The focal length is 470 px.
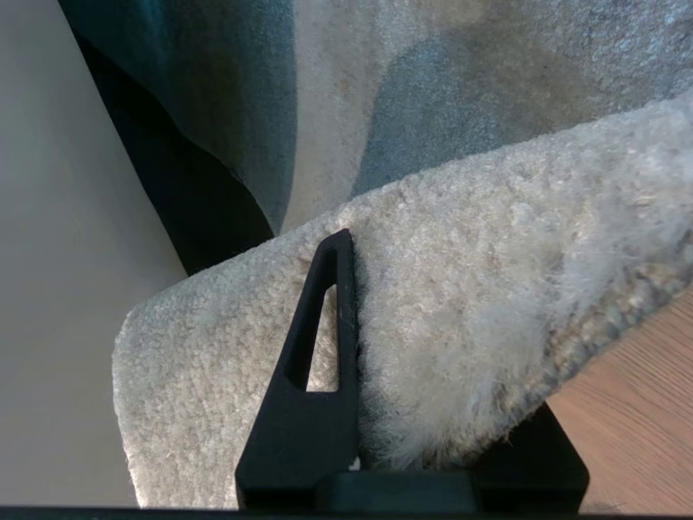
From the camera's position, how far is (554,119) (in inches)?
9.25

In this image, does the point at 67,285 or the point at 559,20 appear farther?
the point at 67,285

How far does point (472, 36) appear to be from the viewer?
0.784ft

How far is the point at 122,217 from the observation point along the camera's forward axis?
0.320 meters

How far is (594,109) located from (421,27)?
0.340ft

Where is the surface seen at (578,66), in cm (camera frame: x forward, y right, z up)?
(20.8, 10.4, 8.7)

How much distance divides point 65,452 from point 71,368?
0.262 ft

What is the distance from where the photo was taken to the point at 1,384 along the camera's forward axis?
0.282 meters

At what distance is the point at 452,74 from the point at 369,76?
6.6 cm

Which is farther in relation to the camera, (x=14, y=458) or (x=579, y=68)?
(x=14, y=458)

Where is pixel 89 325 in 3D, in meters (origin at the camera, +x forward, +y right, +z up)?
(0.324, -0.179, -0.046)

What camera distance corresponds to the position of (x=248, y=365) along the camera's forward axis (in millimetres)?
158

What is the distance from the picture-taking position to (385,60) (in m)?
0.290

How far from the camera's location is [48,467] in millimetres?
345

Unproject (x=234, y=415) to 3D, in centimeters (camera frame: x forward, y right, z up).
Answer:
(15.5, -3.8, -5.2)

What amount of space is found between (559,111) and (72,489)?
0.446 meters

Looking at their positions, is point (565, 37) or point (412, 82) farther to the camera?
point (412, 82)

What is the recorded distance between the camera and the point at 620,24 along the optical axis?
189 millimetres

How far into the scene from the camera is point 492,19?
0.228 m

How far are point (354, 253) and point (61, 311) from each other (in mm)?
252

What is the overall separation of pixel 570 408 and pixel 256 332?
284 mm
